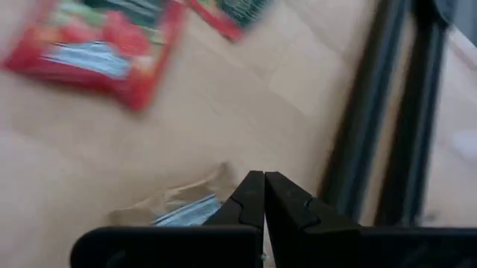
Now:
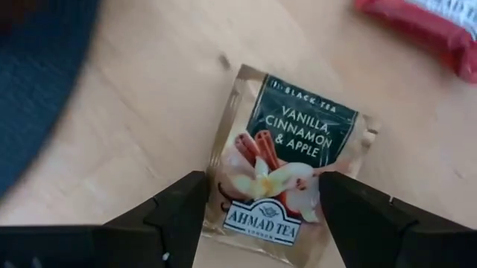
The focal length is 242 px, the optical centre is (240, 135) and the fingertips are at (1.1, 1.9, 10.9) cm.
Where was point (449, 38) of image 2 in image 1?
[94, 80]
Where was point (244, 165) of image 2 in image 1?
out of view
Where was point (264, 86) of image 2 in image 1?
out of view
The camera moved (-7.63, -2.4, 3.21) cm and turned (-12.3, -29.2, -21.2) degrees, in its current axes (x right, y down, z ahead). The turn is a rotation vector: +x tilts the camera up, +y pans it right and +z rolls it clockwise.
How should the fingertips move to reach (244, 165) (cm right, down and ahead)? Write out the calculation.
Same point in image 1: out of view, so can't triangulate
Estimated depth ~ 9.9 cm
Right of the camera = (x - centre x) * depth / focal length = (244 - 240) * 9.9 / 242 = 0.2 cm
Down from the camera = (y - centre y) * depth / focal length = (165 - 135) * 9.9 / 242 = 1.2 cm
Offset = (right, down, depth) - fingertips = (0.2, 1.2, 9.9) - (1.1, 1.9, 10.9) = (-0.9, -0.7, -1.0) cm
Between the fingers? yes
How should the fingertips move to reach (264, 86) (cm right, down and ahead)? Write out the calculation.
Same point in image 1: out of view, so can't triangulate
Estimated depth ~ 9.5 cm
Right of the camera = (x - centre x) * depth / focal length = (264 - 240) * 9.5 / 242 = 0.9 cm
Down from the camera = (y - centre y) * depth / focal length = (86 - 135) * 9.5 / 242 = -1.9 cm
Offset = (right, down, depth) - fingertips = (0.9, -1.9, 9.5) - (1.1, 1.9, 10.9) = (-0.2, -3.8, -1.4) cm
Between the fingers? no
